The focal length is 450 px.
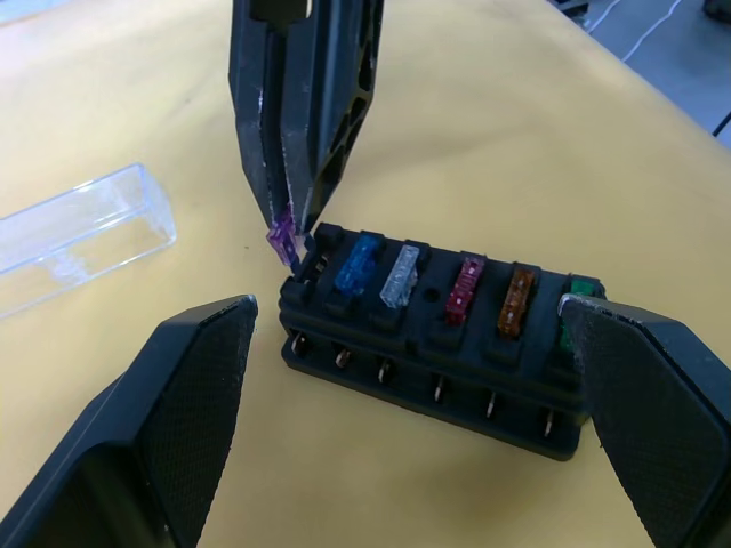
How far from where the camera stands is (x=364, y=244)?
140mm

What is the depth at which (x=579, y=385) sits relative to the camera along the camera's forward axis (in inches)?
4.25

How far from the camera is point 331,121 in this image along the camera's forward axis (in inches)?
4.19

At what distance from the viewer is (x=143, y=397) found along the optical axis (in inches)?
2.43

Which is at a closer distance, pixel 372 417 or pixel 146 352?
pixel 146 352

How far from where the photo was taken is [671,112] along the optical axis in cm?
20.4

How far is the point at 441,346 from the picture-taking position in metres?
0.123

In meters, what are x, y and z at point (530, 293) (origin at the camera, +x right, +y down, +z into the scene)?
(0.045, 0.006, 0.126)

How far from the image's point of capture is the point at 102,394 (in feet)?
0.216

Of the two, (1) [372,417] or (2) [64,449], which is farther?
(1) [372,417]

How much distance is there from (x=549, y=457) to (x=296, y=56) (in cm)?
11.9

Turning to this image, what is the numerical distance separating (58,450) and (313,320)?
0.083 m

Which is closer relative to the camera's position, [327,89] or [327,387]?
[327,89]

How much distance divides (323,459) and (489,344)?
0.189ft

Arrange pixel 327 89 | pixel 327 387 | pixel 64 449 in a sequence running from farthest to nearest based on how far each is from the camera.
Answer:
1. pixel 327 387
2. pixel 327 89
3. pixel 64 449

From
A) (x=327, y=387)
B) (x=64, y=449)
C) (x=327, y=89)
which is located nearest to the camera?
(x=64, y=449)

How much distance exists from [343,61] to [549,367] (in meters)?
0.088

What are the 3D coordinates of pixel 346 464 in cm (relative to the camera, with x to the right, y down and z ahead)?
(-0.6, 5.4, 12.8)

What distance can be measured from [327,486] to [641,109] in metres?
0.211

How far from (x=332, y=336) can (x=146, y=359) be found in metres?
0.072

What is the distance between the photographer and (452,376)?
12.3cm

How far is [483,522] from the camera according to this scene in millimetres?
111

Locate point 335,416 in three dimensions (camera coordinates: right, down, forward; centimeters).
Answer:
(-1.0, 4.4, 13.9)
